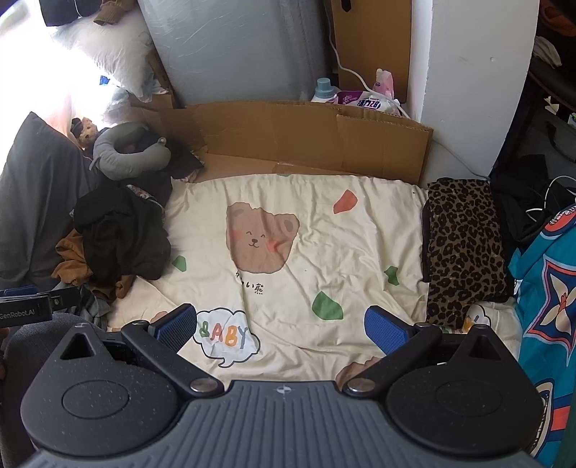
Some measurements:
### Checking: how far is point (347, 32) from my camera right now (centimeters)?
~63.6 centimeters

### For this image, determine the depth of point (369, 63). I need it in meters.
~0.711 meters

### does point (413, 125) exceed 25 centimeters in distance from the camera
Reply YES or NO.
YES

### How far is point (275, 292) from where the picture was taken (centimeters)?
~59.8 centimeters

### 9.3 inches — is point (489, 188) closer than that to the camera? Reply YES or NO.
NO

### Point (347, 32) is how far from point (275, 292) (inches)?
~31.8 inches

